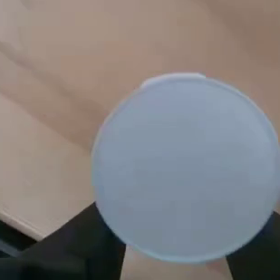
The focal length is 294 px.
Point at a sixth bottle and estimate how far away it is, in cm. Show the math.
Location: (186, 167)
Edge pixels: (119, 238), (254, 103)
Span in pixels = √((254 − 119)² + (238 − 103)²) = 191 px
Actual span ≈ 4.1 cm
Depth = focal length × actual span / span in pixels = 294 × 4.1 / 191 = 6.3 cm
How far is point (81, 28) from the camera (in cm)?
15.7
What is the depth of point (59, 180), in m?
0.182
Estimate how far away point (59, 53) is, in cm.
16.0
